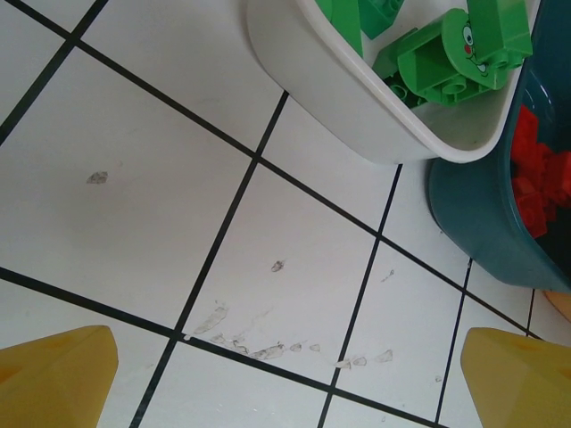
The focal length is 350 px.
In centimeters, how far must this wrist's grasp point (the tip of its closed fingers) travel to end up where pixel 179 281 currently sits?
9.0

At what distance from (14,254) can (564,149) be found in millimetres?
448

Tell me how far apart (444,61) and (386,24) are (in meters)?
0.059

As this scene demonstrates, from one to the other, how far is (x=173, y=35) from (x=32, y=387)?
6.61 inches

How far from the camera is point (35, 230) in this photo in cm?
14.1

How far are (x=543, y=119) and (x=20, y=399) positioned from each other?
45.2 centimetres

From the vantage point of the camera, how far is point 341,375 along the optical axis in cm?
20.9

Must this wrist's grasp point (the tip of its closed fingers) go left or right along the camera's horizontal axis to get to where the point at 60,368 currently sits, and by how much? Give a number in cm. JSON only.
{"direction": "left", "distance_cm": 4.8}

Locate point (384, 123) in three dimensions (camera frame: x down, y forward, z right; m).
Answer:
(-0.047, 0.179, 0.052)

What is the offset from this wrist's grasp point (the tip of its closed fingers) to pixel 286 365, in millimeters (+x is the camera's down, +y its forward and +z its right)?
(47, 98, 0)

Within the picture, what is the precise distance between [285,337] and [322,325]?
26 mm

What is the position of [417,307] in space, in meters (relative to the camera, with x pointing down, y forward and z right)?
(0.064, 0.248, 0.094)

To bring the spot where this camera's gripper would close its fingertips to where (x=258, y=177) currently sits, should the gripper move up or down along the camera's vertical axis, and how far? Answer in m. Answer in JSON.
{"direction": "up", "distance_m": 0.055}

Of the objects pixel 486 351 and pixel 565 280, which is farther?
pixel 565 280

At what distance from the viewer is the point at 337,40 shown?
0.477 ft

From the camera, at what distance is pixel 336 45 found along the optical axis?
14.6 centimetres

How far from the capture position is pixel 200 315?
172 mm

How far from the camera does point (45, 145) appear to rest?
14.6 centimetres

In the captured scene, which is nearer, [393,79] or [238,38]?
[238,38]

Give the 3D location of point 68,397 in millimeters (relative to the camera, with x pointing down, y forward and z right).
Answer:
(39, 75, -47)

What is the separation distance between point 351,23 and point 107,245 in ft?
0.558

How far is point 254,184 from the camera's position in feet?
0.633

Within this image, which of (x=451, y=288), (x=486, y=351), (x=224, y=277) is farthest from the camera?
(x=451, y=288)

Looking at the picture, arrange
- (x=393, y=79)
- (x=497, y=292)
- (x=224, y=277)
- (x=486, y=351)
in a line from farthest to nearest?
(x=497, y=292)
(x=393, y=79)
(x=224, y=277)
(x=486, y=351)

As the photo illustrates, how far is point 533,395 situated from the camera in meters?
0.069

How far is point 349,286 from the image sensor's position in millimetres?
219

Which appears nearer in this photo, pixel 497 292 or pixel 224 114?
pixel 224 114
